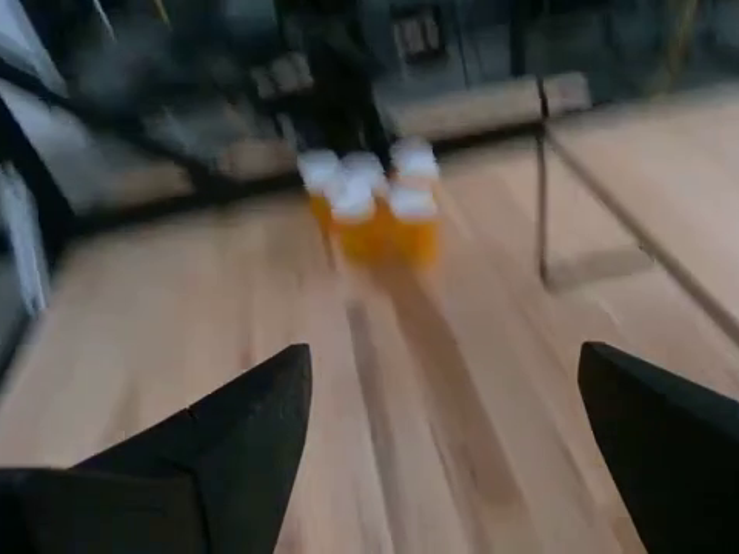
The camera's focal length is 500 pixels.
what depth is point 314,146 at 24.3 in
Quick one: depth of point 257,479? 3.0 in
Please determine whether point 39,443 is closer to the camera than point 207,331. Answer yes or no. yes
How far does point 548,373 lie from the point of view of this shot? 15.0 in
If I'm looking through this camera, how far away is point 188,285? 21.5 in
